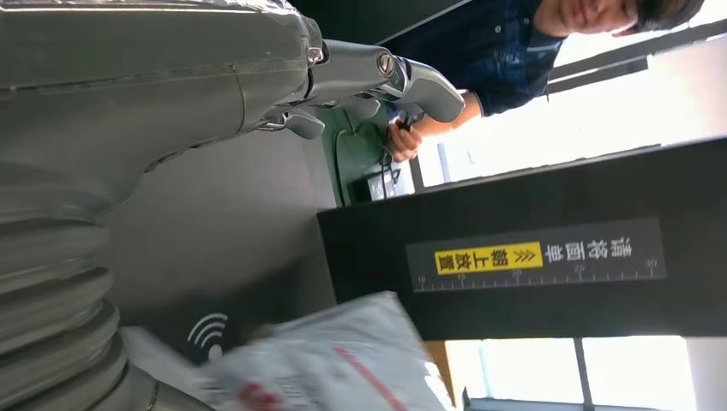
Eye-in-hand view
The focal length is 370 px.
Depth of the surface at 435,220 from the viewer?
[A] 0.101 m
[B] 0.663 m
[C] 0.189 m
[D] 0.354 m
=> [D]
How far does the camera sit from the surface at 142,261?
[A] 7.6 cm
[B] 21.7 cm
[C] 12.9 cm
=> [B]
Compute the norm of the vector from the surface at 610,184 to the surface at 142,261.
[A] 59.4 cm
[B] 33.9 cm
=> [B]
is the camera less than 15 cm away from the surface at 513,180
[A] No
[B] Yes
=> [A]
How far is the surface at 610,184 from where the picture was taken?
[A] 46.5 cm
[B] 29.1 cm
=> [B]
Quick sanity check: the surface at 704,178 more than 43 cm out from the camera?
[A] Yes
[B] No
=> [B]
